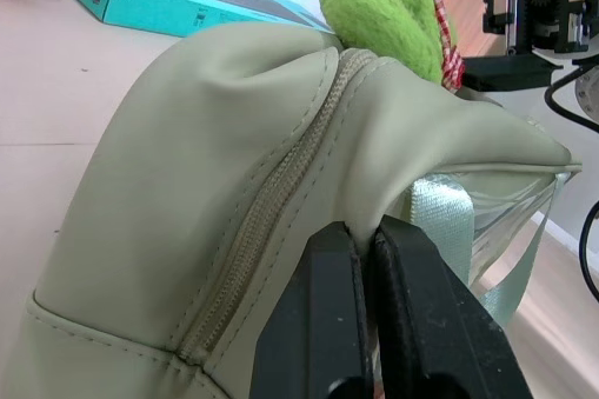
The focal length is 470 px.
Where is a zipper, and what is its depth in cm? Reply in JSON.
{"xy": [280, 185], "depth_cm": 11.1}
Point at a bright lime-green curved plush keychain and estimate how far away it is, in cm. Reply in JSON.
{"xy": [378, 4], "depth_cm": 13.2}
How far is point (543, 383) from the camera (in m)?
0.349
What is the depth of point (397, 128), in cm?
10.3
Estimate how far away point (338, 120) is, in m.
0.107
